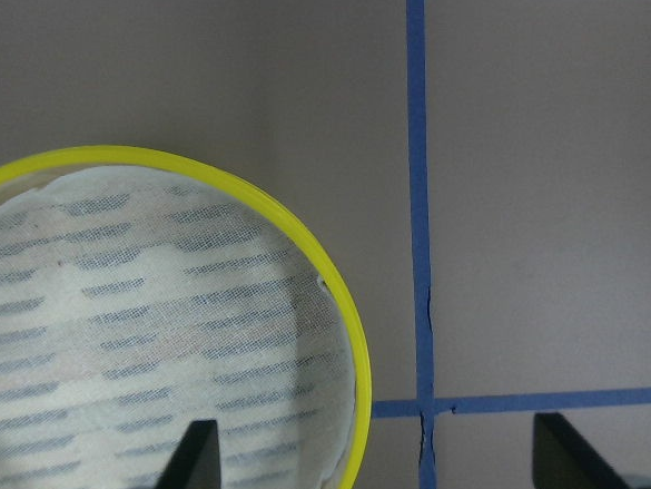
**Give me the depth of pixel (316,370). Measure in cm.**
26.0

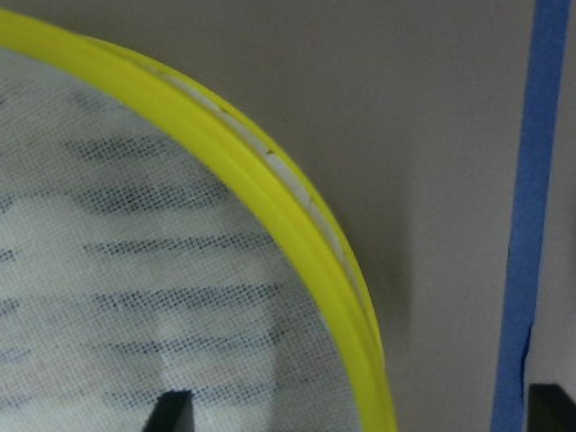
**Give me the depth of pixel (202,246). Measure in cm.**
16.1

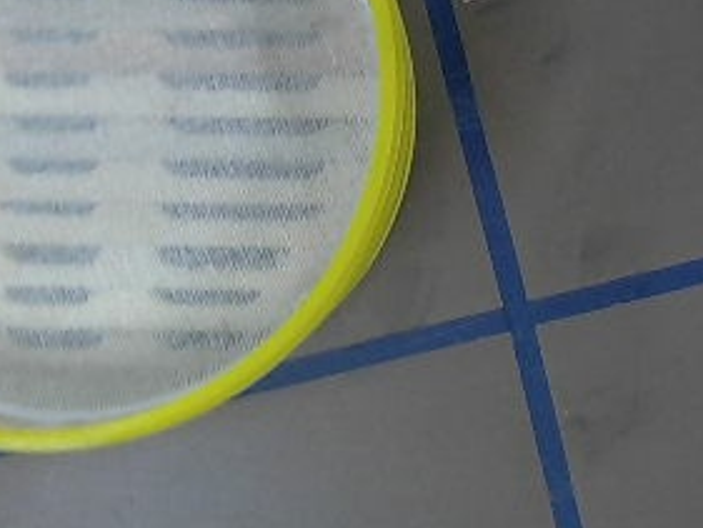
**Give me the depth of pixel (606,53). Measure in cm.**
43.9

